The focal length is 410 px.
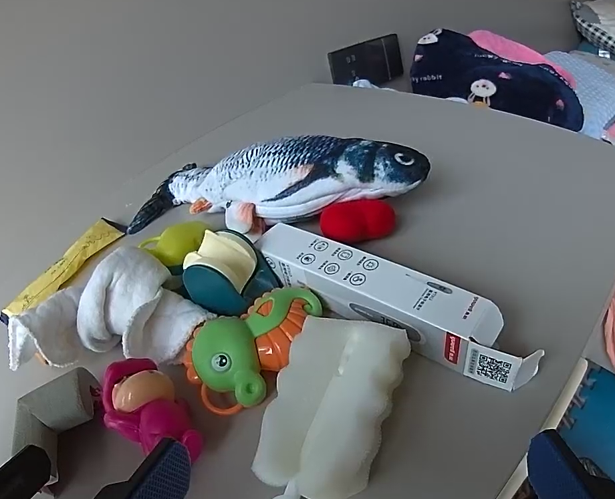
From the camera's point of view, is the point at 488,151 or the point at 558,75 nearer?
the point at 488,151

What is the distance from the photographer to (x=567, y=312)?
19.0 centimetres

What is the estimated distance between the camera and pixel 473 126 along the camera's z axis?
1.258 ft

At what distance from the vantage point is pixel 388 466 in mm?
153

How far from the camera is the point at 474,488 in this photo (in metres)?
0.135

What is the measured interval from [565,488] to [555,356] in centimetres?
12.2

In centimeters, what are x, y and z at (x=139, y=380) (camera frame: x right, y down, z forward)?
(-8.1, 5.8, 17.5)

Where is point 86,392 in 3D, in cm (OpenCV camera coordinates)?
(-12.5, 7.2, 19.4)

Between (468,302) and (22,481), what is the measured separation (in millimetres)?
212

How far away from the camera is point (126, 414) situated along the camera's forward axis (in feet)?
0.546

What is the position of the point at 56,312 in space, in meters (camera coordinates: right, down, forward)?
(-0.157, 0.031, 0.219)

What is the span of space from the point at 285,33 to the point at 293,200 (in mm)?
411

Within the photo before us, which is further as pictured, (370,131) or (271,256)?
(370,131)

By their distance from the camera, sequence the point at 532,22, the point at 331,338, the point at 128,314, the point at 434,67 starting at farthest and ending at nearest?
the point at 532,22 → the point at 434,67 → the point at 128,314 → the point at 331,338

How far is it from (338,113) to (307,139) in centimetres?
21.4

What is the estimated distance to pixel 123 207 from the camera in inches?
16.51

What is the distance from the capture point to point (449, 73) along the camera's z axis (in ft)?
2.024

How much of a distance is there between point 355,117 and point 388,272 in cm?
30.0

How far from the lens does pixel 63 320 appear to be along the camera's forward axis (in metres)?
0.221

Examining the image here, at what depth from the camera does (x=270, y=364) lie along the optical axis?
19.2 cm

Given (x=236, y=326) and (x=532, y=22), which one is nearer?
(x=236, y=326)

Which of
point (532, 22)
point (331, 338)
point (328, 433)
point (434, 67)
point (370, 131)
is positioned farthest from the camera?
point (532, 22)

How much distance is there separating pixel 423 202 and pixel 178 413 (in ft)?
0.719
